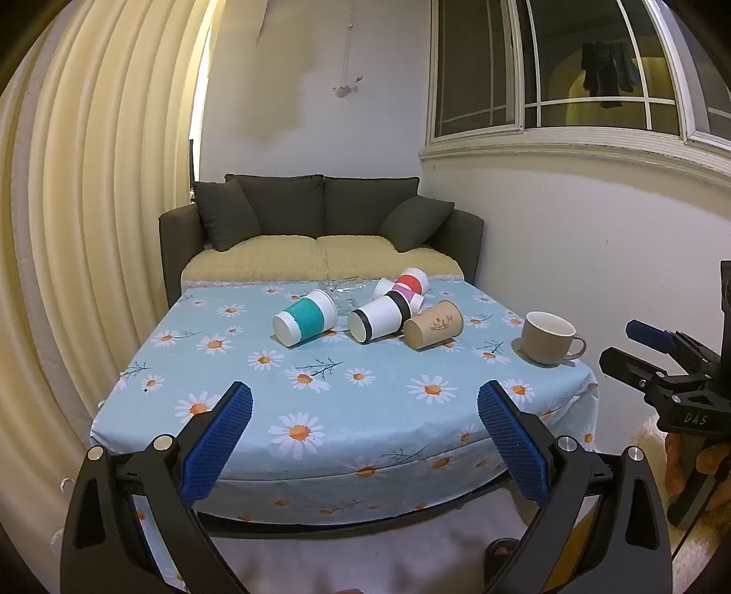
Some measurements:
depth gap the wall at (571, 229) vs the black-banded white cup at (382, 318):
9 inches
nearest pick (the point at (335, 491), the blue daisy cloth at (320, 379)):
the point at (335, 491)
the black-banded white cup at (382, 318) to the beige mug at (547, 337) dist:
11 inches
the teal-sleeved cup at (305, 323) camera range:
17 inches
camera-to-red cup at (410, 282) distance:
24 inches
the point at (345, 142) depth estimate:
58 inches
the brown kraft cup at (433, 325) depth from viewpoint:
18 inches
